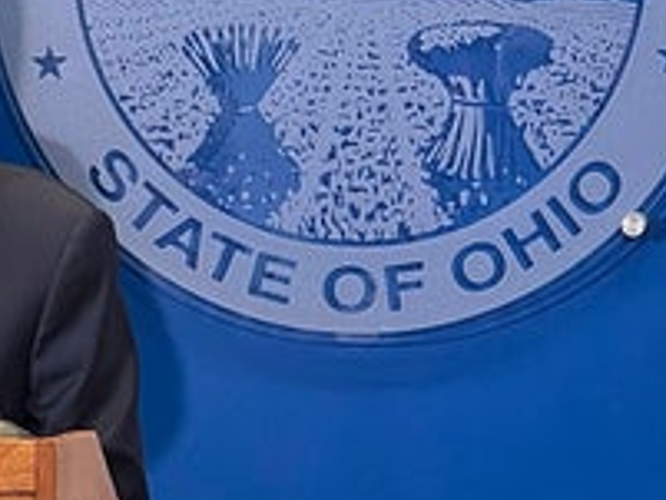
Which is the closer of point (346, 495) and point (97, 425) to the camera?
point (97, 425)

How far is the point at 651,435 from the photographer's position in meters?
10.1

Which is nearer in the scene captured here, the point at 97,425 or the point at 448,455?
the point at 97,425

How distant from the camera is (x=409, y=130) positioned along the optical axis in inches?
397

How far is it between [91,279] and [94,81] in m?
3.69

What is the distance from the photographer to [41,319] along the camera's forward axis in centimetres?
642

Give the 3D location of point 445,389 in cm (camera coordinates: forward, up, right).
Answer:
(1009, -24, 19)

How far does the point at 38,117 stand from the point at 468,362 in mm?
858

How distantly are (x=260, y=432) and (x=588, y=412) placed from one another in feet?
1.88

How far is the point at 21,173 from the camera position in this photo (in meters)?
6.70

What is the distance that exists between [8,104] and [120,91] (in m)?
0.20

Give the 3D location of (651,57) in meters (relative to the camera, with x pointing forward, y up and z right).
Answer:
(10.02, 0.33, 0.54)

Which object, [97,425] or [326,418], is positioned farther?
[326,418]

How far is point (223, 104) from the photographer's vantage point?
10.1m

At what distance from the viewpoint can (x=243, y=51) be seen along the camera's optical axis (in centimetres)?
1013

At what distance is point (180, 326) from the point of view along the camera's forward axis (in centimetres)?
1020

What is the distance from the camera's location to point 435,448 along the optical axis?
10.1 metres

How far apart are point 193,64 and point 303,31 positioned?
0.66 ft

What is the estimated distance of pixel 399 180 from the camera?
1009cm

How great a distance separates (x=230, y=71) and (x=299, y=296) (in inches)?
15.9

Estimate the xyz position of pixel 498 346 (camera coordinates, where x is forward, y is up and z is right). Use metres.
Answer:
(10.08, -0.16, 0.28)
